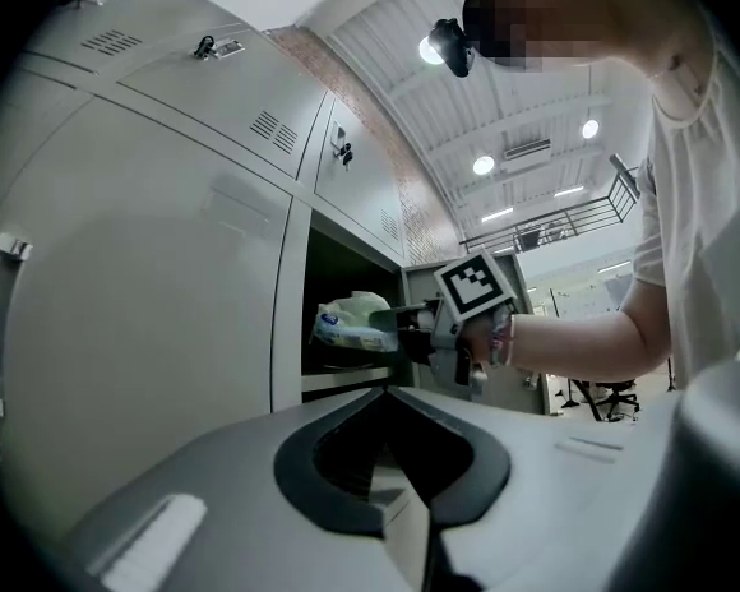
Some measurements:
quick q: the spot at pixel (499, 146) farther from cam than the packet at (352, 323)?
Yes.
If I'm looking through this camera, how far away is the spot at pixel (234, 282)? I need it in millimeters.
144 mm.
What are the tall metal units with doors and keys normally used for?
Storing belongings securely
How much farther from the camera is the spot at pixel (459, 129) than the spot at pixel (476, 375)? I need it in millimeters.
2798 mm.
Camera-wise, the spot at pixel (264, 263) or the spot at pixel (544, 382), which is closer?
The spot at pixel (264, 263).
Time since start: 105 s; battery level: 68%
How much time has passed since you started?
105 s
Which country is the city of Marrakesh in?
Morocco
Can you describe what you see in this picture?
A person in a white shirt uses a hand-held gripper with a black-and-white square marker at an open grey locker holding a plastic packet.
